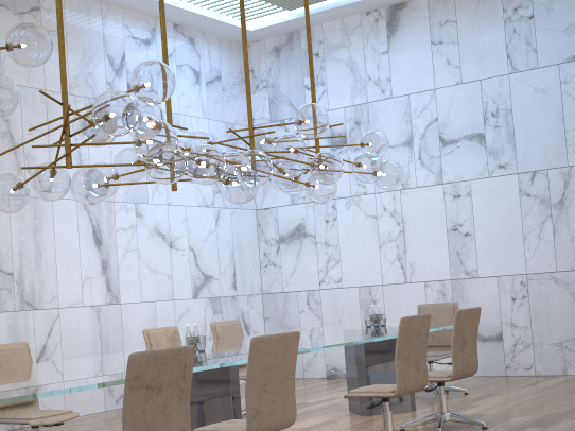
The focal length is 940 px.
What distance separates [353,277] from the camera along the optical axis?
13.0m

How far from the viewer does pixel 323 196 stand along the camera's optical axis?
8079 mm

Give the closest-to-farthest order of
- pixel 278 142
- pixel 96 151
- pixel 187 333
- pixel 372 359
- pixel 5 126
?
pixel 187 333, pixel 278 142, pixel 372 359, pixel 5 126, pixel 96 151

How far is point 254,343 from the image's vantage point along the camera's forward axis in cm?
528

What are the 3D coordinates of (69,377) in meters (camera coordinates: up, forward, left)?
(-0.93, 5.32, 1.25)

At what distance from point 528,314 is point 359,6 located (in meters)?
4.64

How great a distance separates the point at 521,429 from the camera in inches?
298

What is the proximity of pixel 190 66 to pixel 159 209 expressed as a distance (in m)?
2.19

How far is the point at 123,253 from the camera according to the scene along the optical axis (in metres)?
11.5

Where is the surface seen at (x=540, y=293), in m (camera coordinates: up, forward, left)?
(-0.96, 11.58, -3.09)

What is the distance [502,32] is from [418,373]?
626 cm

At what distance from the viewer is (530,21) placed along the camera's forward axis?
463 inches

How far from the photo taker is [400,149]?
12692 mm

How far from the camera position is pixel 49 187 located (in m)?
6.55

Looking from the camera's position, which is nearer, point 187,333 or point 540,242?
point 187,333

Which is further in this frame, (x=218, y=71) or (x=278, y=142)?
(x=218, y=71)

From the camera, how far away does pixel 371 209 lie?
12.9 metres

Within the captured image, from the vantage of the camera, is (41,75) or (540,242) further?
(540,242)

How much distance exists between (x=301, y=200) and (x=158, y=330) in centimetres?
518

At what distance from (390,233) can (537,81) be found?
8.92 feet

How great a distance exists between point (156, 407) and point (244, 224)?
359 inches

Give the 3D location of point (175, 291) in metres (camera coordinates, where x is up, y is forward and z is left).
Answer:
(-0.99, 12.25, 1.47)

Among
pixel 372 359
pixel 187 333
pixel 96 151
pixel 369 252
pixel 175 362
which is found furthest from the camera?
pixel 369 252
